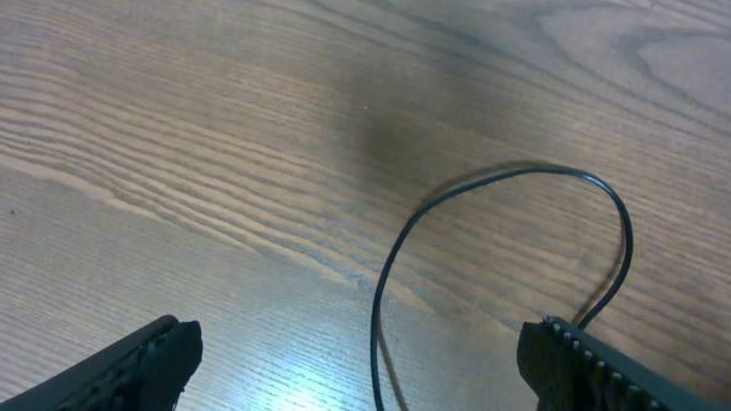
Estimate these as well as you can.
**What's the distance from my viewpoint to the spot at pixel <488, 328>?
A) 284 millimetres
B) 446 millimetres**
A) 284 millimetres

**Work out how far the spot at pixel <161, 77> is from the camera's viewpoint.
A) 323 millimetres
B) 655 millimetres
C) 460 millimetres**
A) 323 millimetres

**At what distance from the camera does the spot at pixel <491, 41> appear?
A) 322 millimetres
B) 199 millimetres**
A) 322 millimetres

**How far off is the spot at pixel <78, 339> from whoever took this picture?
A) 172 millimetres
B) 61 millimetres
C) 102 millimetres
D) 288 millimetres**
D) 288 millimetres

